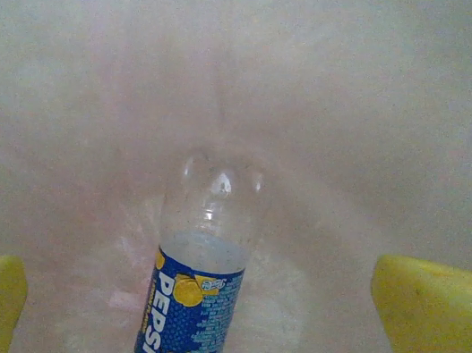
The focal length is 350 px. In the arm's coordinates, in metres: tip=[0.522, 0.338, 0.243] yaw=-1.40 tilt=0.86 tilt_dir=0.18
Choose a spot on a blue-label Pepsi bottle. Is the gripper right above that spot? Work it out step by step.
Blue-label Pepsi bottle: at (195, 282)
Where the gripper would land: (200, 282)
Error right in the picture ≈ -0.003 m
Error up in the picture ≈ 0.000 m
Picture right, in the arm's axes = (cos(yaw), sin(yaw)) = (cos(-1.40), sin(-1.40)) = (0.170, -0.985)
Picture up, in the arm's axes = (-sin(yaw), cos(yaw)) = (0.985, 0.170)
Move = error right × picture right + error up × picture up = -0.003 × (0.170, -0.985) + 0.000 × (0.985, 0.170) = (-0.001, 0.003) m
Goal = tip + move = (0.522, 0.338) + (-0.001, 0.003) = (0.521, 0.341) m
Distance to move = √((-0.001)² + 0.003²) = 0.003 m
Lined up (within 0.02 m)? 0.003 < 0.02, so yes
